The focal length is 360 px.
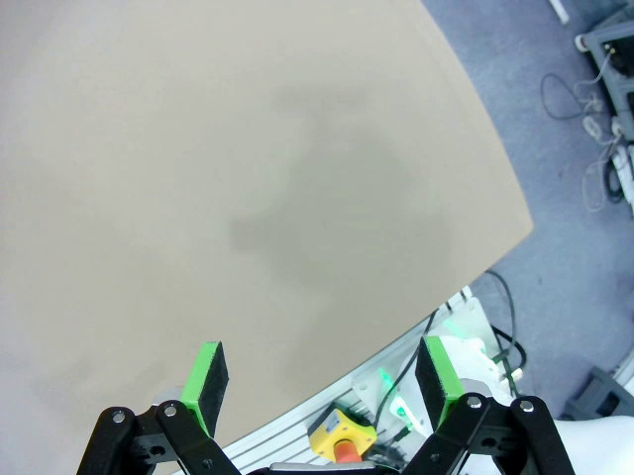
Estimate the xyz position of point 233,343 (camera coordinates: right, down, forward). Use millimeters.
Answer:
(-82, 98, 341)

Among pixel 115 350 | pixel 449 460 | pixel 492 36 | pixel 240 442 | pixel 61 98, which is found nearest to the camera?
pixel 449 460

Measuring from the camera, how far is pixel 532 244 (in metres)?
1.443

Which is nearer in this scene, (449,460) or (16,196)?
(449,460)

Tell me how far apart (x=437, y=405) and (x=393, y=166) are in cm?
26.7

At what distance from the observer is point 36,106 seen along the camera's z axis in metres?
0.255

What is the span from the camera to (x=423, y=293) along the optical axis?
0.369 m

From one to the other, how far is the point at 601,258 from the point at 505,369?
5.466 ft

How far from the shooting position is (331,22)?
295 mm

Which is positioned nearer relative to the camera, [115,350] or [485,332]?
[115,350]

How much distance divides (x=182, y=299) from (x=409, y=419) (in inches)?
15.79

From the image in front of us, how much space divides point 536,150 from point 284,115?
1.475 m

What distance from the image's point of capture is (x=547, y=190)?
139.9 centimetres

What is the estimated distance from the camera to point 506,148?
1.322 meters

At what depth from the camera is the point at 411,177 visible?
34.0 centimetres

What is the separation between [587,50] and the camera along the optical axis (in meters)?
1.289

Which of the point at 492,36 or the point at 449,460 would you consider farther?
the point at 492,36

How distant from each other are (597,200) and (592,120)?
0.422m

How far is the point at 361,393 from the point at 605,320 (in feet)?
6.840

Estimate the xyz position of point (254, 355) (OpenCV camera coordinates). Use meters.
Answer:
(-0.062, 0.112, 0.348)

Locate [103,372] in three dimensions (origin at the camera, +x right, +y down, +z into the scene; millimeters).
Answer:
(-227, 137, 322)

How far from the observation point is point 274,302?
340mm

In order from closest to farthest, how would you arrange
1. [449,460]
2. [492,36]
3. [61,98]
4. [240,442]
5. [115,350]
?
[449,460], [61,98], [115,350], [240,442], [492,36]
